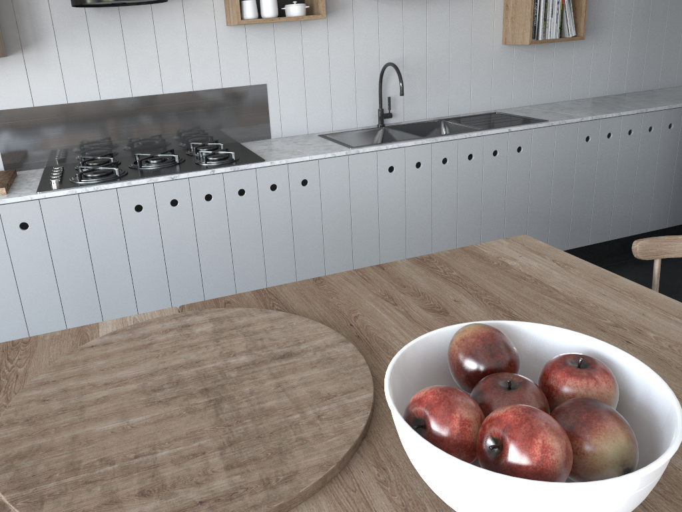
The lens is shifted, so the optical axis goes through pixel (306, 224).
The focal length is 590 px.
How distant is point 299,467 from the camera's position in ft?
2.55

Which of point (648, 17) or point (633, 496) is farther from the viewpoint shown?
point (648, 17)

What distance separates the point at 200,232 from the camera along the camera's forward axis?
2673 mm

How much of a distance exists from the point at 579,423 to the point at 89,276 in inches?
90.6

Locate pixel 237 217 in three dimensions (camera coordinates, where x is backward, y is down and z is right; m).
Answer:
(-2.71, -0.03, -0.32)

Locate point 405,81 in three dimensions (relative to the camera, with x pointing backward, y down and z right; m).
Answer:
(-3.43, -0.84, 0.57)

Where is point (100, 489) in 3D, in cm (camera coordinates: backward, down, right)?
(-76, 34, -27)

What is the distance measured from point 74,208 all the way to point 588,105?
301cm

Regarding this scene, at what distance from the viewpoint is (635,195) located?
353 cm

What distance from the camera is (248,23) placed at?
2806 mm

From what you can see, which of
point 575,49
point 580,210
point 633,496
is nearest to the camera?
point 633,496

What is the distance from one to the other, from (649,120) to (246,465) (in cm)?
344

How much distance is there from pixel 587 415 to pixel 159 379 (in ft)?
2.19

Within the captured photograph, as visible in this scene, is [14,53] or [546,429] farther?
[14,53]

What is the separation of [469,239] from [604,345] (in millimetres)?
2503

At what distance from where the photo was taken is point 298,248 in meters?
2.86

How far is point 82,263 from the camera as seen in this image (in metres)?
2.53

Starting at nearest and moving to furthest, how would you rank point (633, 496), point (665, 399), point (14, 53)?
point (633, 496) → point (665, 399) → point (14, 53)

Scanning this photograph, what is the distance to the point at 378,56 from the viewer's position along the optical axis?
3.33 m

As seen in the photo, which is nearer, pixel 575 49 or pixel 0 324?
pixel 0 324

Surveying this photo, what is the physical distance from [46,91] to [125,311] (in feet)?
3.68

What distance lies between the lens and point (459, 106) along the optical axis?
360cm

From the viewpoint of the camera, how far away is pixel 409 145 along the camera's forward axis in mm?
2911
